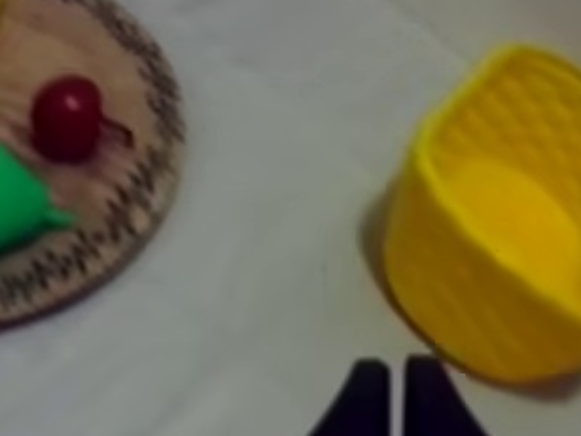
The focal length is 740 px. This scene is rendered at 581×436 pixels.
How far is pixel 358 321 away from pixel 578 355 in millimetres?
135

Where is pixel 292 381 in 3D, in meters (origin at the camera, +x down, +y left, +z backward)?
(0.092, 0.000, -0.411)

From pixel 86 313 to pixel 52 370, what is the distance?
3.9 cm

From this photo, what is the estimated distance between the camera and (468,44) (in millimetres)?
656

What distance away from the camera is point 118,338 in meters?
0.393

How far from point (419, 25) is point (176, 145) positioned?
11.84 inches

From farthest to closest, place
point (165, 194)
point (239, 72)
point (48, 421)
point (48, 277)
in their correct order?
point (239, 72)
point (165, 194)
point (48, 277)
point (48, 421)

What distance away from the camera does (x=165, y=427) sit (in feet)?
1.220

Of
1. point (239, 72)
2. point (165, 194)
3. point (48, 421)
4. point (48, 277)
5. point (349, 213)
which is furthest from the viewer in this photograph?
point (239, 72)

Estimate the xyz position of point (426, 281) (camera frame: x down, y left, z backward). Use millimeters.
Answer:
(36, -78, -414)

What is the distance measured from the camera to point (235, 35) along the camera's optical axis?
1.874ft

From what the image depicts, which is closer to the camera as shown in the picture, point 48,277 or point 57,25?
point 48,277

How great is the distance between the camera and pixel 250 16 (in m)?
0.590

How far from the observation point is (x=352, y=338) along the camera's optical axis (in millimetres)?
440

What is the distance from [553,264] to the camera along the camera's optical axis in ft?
1.715

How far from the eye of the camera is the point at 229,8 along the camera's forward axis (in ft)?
1.931

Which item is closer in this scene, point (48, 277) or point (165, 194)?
point (48, 277)

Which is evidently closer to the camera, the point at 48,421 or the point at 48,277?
the point at 48,421

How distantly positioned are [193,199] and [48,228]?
98 mm

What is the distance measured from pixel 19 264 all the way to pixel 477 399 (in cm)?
28.6

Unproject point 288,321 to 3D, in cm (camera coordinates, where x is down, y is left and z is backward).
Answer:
(6.1, 0.1, -43.4)

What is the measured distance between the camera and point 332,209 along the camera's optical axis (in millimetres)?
494

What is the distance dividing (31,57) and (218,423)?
0.285 metres
